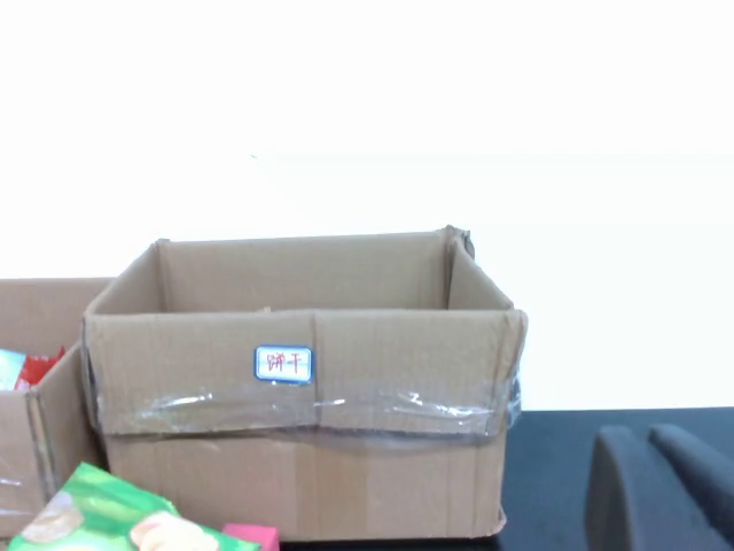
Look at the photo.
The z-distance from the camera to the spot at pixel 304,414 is 48.7 cm.
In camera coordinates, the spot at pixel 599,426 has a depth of 70.4 cm.
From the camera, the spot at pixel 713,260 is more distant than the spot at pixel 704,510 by 61.1 cm.
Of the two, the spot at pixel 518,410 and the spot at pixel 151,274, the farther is the spot at pixel 151,274.
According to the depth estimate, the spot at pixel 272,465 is 50.8 cm from the camera.
